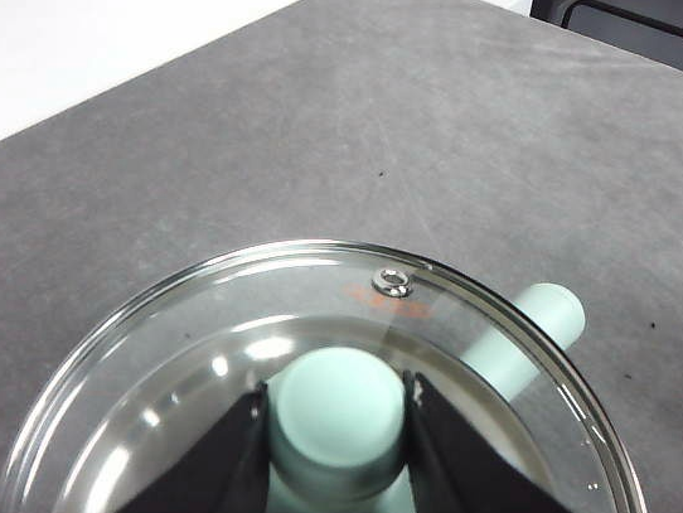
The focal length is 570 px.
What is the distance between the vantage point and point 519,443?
16.7 centimetres

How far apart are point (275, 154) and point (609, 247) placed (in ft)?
0.951

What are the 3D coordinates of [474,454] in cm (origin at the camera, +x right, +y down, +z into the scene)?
(2.0, 3.0, 8.7)

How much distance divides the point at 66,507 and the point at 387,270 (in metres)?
0.113

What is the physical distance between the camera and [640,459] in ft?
1.107

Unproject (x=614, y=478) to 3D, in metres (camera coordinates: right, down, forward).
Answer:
(0.073, 0.059, 0.153)

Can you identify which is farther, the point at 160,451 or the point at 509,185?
the point at 509,185

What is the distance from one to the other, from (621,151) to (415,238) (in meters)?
0.231

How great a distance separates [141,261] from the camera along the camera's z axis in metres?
0.426

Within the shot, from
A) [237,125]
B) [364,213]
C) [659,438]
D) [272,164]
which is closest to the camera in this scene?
[659,438]

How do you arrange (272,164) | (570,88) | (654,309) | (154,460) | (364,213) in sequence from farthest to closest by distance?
(570,88)
(272,164)
(364,213)
(654,309)
(154,460)

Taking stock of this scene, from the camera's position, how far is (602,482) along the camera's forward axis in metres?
0.155

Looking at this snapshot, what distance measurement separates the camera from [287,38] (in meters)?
0.657

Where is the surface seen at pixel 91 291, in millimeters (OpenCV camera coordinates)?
(-177, 25, 405)

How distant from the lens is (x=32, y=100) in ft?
1.713

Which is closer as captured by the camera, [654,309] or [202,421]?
[202,421]

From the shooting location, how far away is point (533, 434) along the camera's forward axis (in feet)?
0.552

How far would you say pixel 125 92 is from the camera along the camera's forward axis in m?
0.575

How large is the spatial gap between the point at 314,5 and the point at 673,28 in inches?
41.28

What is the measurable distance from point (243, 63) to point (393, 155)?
214mm

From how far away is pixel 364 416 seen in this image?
0.108m

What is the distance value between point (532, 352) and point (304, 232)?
294 mm

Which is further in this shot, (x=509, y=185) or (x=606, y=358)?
(x=509, y=185)
